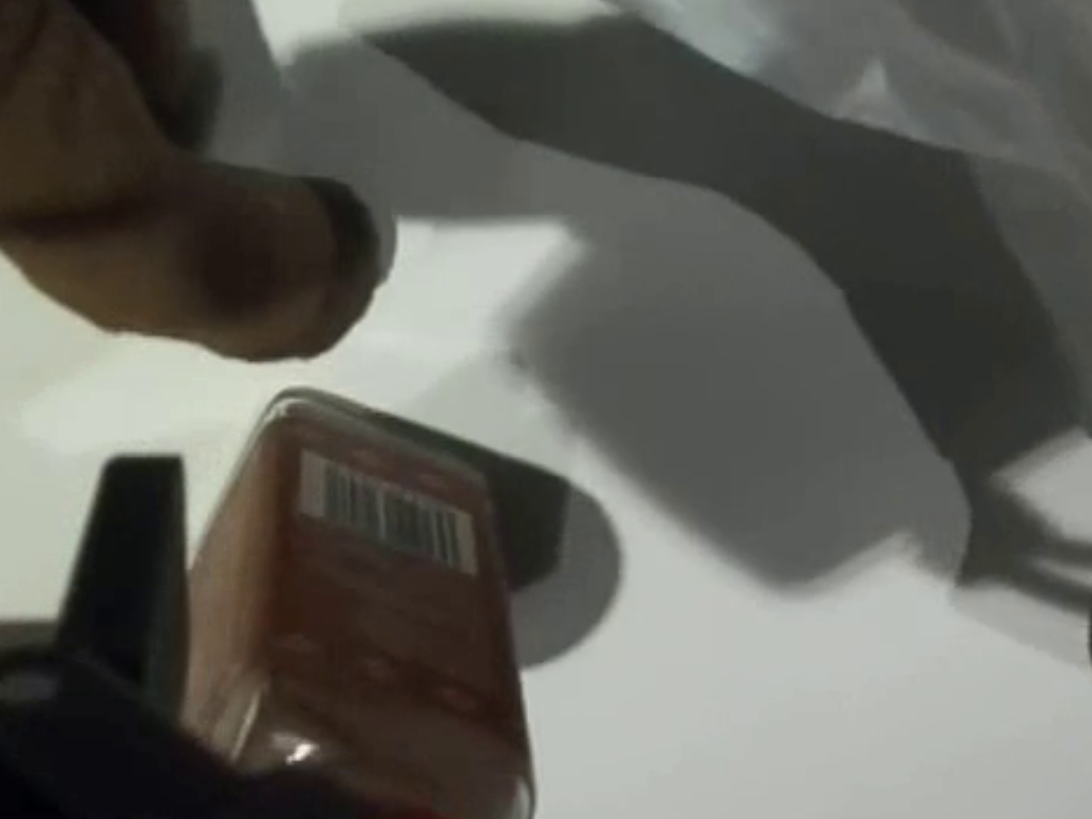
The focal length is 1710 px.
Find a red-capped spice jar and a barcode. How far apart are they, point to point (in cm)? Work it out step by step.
Red-capped spice jar: at (355, 640), depth ~ 23.3 cm
Barcode: at (397, 519), depth ~ 26.6 cm
Difference across the image ~ 1.4 cm
Depth difference = 26.6 - 23.3 = 3.3 cm
Total distance = sqrt(difference across the image**2 + depth difference**2) = sqrt(1.4**2 + 3.3**2) = 3.6 cm
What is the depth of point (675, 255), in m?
0.280
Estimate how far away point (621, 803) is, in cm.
33.6
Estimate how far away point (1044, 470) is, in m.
0.300
